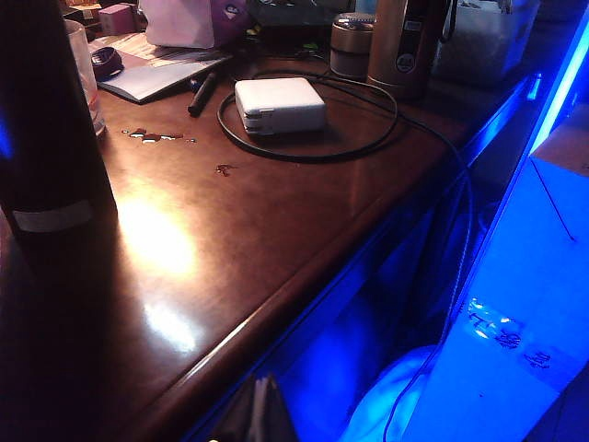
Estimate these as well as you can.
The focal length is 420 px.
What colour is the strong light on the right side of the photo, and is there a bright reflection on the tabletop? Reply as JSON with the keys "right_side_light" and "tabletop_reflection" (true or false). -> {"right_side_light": "blue", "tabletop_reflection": true}
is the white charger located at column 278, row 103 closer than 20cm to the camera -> no
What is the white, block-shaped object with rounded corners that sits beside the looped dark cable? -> It looks like a power adapter, or charger.
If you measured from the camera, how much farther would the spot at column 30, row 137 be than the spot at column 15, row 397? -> 4.0cm
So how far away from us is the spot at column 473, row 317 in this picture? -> 42.8cm
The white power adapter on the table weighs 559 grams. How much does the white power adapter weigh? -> The white power adapter weighs 559 grams.
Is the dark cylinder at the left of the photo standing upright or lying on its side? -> It is standing upright.
